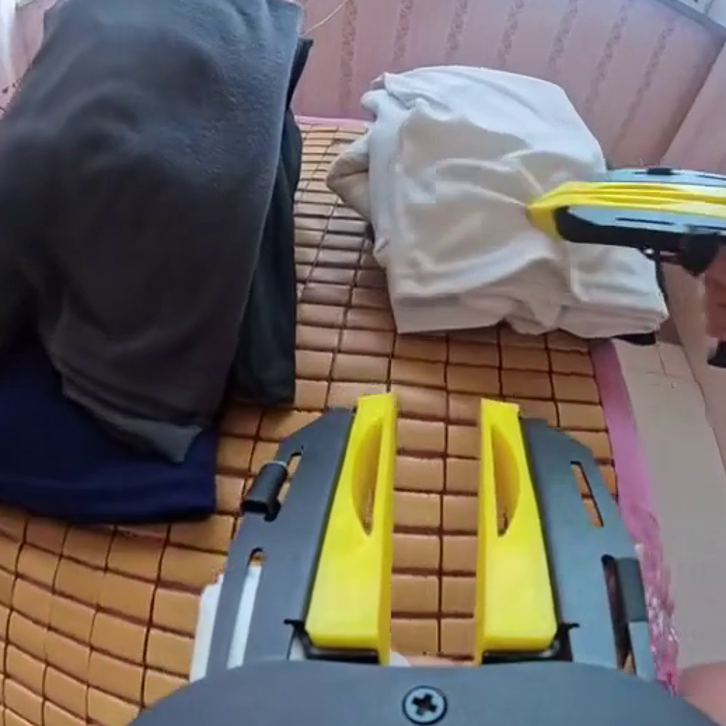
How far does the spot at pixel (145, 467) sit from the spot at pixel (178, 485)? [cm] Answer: They're about 3.5 cm apart.
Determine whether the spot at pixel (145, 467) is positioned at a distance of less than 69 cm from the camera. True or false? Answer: True
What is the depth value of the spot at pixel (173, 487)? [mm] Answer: About 275 mm from the camera.
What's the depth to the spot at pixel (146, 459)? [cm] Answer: Estimated at 28.8 cm.
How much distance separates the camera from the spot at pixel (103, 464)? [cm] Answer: About 28.1 cm.
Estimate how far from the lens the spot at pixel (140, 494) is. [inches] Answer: 10.6 in from the camera.
